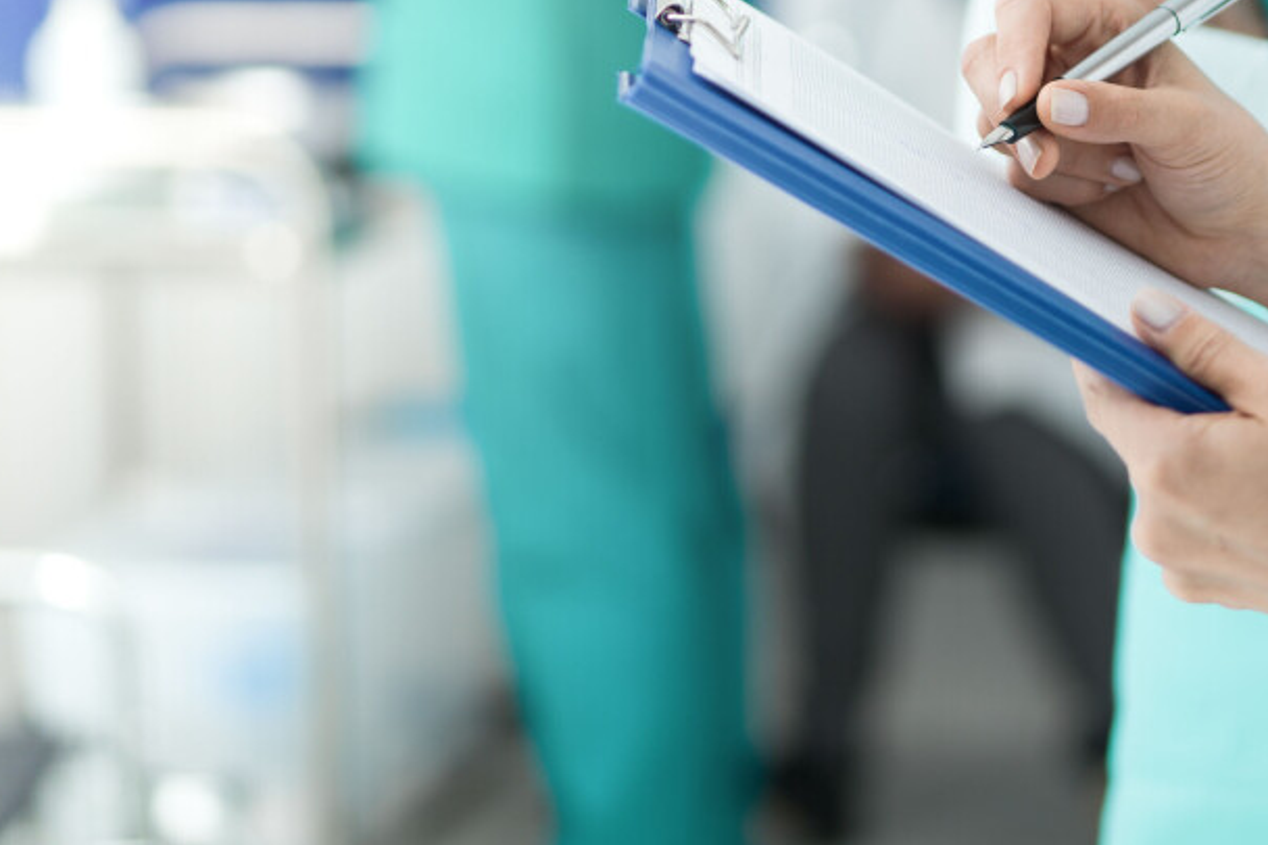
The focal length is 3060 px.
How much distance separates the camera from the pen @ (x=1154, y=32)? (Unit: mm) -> 1179 millimeters
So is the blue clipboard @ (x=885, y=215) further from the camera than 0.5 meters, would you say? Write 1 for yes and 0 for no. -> 1
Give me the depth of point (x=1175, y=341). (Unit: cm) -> 109.1 centimeters
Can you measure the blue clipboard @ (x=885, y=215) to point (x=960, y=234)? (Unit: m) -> 0.027 meters
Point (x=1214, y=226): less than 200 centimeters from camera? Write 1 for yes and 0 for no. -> 1
